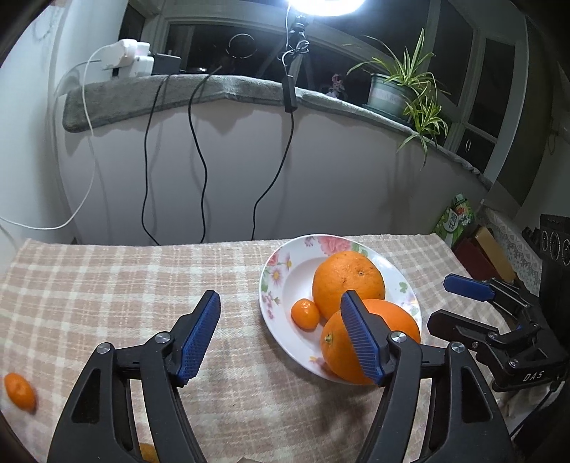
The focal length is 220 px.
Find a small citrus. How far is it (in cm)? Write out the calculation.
Location: (305, 313)
Edges: (296, 325), (316, 305)
Apparent size = √((316 - 296)² + (325 - 305)²) = 28 px
Actual size ≈ 2.5 cm
Depth = focal length · actual size / apparent size = 220 · 2.5 / 28 = 19.6 cm
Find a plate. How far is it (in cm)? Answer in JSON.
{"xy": [281, 263], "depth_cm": 22.1}
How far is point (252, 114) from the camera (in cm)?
33.1
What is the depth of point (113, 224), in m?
0.371
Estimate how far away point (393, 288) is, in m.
0.231
